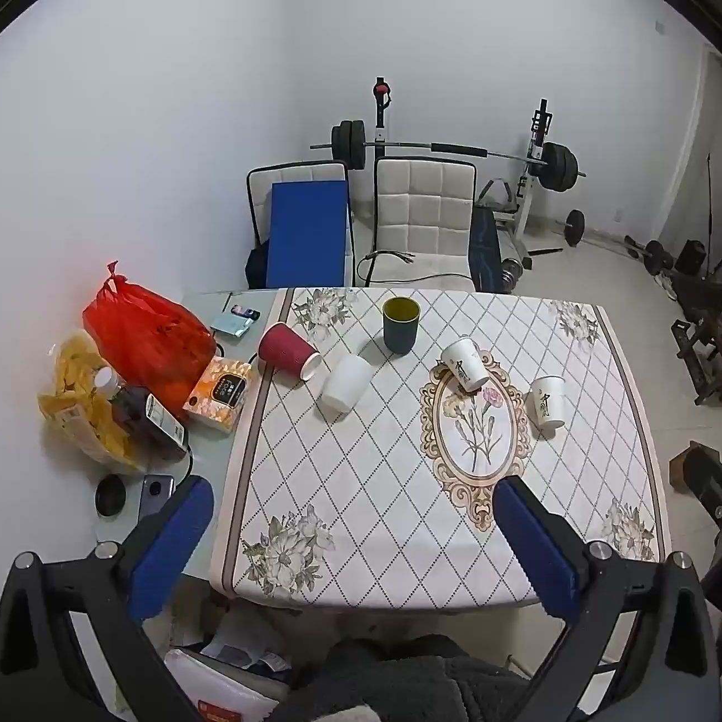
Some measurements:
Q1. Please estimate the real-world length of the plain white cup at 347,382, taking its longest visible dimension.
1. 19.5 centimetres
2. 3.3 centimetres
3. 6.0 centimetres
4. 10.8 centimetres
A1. 4

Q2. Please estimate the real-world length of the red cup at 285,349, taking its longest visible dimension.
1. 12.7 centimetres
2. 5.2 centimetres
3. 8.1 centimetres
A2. 1

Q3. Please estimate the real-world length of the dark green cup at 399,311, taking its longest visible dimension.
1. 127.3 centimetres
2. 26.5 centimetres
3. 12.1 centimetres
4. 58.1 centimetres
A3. 3

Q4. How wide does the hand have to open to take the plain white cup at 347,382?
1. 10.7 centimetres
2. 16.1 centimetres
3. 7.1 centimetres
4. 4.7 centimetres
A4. 3

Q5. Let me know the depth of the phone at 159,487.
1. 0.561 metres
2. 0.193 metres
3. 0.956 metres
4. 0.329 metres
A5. 1

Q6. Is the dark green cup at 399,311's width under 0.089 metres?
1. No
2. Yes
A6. 2

